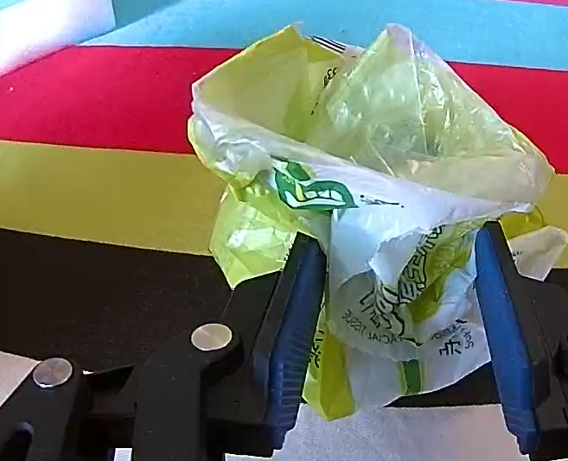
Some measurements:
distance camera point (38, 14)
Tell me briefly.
Point (38, 14) has a depth from the camera of 0.236 m.
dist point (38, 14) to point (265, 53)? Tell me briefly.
The segment joining point (38, 14) and point (265, 53) has a length of 0.184 m.
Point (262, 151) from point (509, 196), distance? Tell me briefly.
In the real scene, point (262, 151) and point (509, 196) are separated by 0.051 m, point to point.
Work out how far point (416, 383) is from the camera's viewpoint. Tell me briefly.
Point (416, 383) is at a depth of 0.123 m.
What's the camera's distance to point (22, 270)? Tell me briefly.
The depth of point (22, 270) is 0.169 m.
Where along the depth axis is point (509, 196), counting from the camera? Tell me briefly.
The z-distance from the camera to point (509, 196) is 0.101 m.
